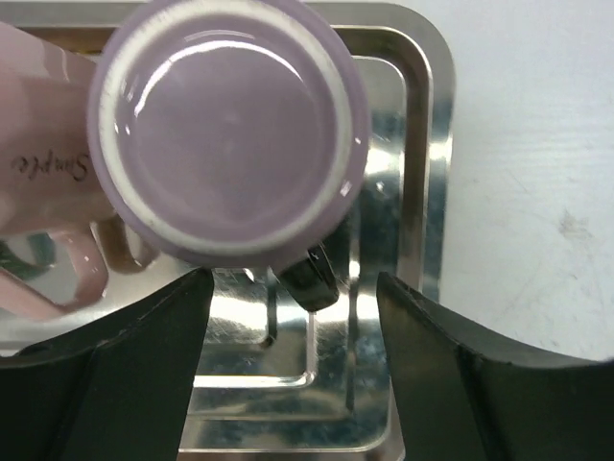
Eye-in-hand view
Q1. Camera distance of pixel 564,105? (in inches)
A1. 7.4 in

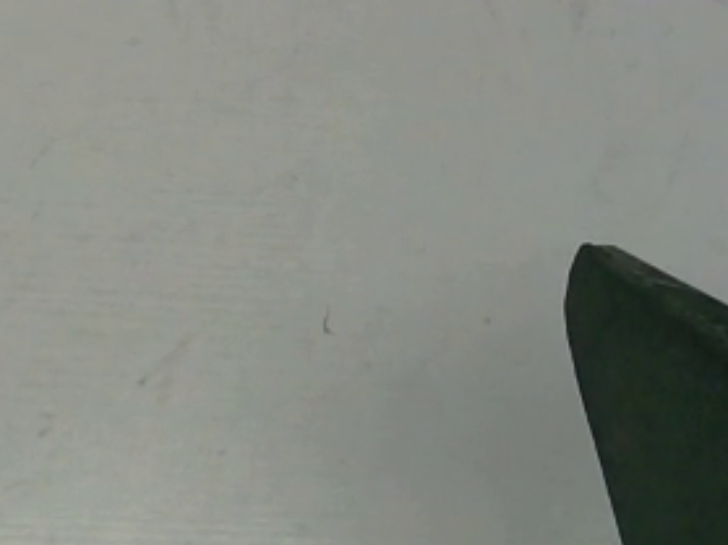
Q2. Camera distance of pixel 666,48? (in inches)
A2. 15.7 in

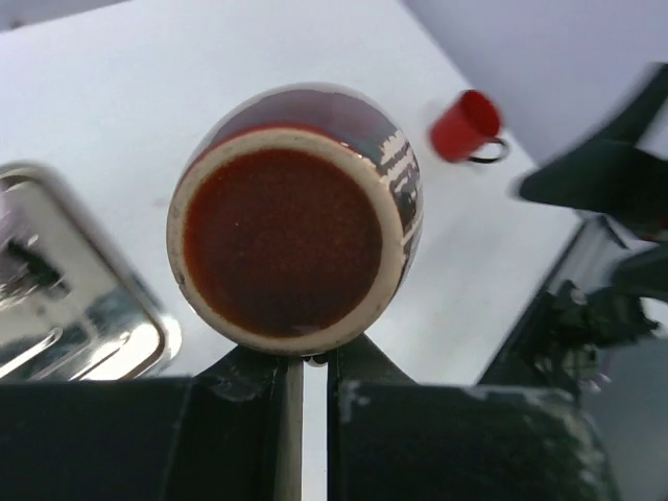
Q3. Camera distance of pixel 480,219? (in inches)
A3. 26.6 in

